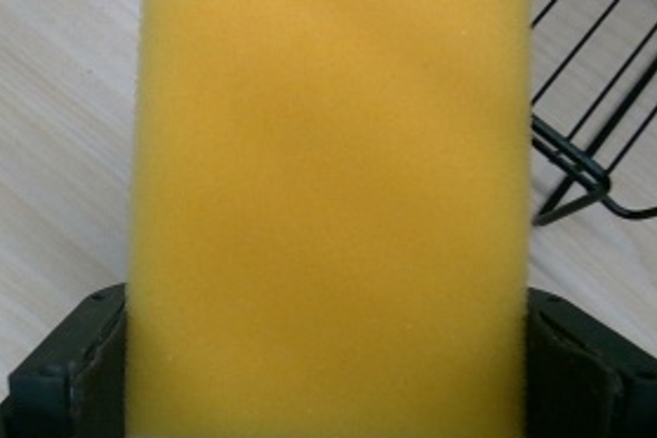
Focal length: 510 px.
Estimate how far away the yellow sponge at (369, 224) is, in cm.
8.3
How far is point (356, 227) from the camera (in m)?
0.08
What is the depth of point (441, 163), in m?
0.08
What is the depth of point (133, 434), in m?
0.09
